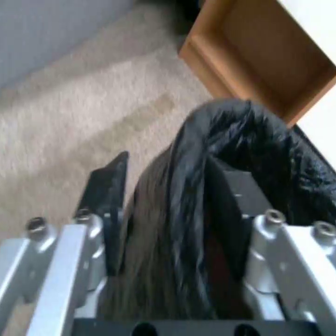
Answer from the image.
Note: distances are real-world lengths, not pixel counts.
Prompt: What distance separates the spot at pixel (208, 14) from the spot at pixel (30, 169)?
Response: 68.9 cm

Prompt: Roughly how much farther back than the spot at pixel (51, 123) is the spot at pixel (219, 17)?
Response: 49.9 cm

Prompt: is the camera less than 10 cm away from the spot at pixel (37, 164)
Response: no

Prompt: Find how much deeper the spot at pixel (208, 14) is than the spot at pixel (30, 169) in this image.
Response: 43.6 cm

